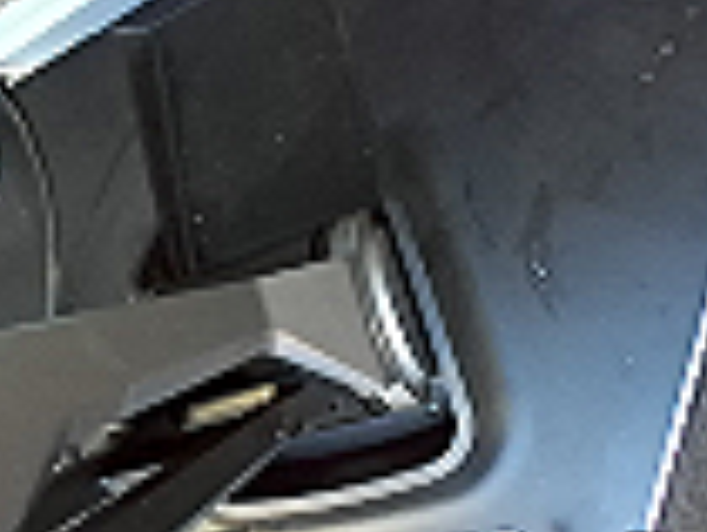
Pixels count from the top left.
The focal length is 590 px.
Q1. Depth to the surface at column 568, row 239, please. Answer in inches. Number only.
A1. 14.8

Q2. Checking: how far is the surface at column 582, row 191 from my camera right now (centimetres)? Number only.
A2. 37.5

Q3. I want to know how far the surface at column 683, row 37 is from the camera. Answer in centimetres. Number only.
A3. 36.1

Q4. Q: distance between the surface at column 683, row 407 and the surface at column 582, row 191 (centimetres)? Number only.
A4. 14.3

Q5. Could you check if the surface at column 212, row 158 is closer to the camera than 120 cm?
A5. Yes

